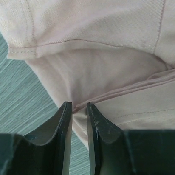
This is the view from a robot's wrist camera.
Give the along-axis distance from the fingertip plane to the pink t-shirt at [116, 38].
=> Roughly 2.1 centimeters
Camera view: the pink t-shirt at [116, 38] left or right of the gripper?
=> Right
